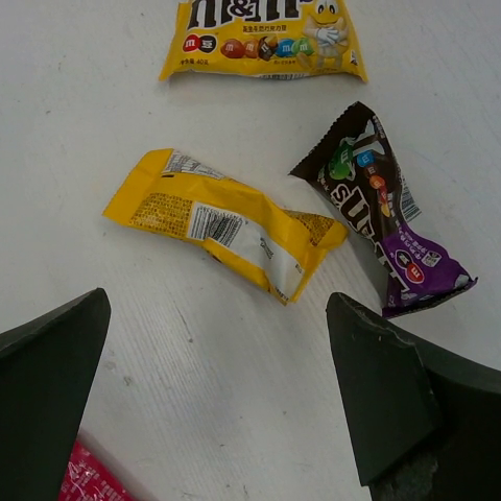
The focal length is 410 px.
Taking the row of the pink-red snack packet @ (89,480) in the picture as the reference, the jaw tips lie above it.
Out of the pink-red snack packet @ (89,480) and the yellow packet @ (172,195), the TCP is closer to the yellow packet.
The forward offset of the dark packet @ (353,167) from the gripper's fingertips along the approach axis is 0.10m.
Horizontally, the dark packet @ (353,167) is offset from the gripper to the right.
